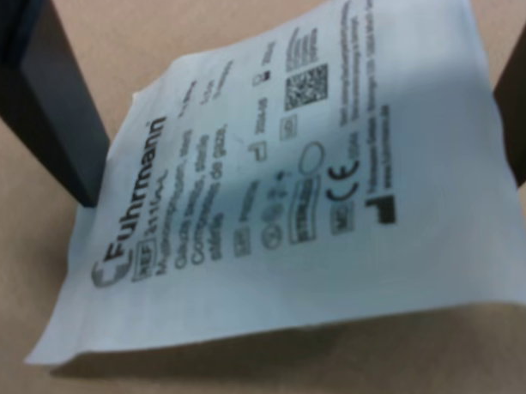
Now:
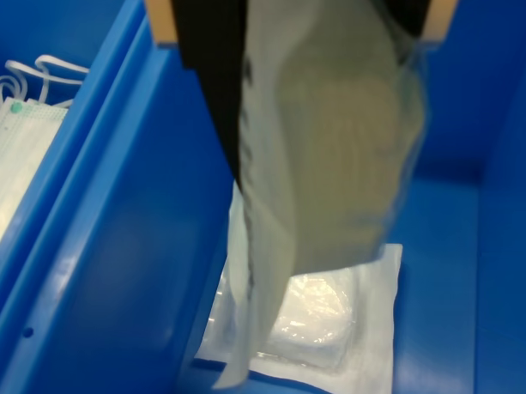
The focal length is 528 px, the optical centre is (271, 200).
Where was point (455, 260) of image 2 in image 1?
out of view
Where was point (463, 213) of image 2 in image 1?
out of view
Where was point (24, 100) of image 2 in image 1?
out of view
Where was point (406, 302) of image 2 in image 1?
out of view
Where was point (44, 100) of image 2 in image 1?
out of view
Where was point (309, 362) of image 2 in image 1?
out of view
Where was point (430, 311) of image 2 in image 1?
out of view
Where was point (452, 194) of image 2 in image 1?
out of view
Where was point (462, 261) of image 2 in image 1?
out of view
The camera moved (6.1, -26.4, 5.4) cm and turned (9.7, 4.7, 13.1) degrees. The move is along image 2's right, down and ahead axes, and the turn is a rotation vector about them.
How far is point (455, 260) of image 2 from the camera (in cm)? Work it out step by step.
Match in image 1: out of view, so can't triangulate
Depth: about 26.9 cm
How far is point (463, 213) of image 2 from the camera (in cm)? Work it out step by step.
Match in image 1: out of view, so can't triangulate
Depth: about 28.3 cm
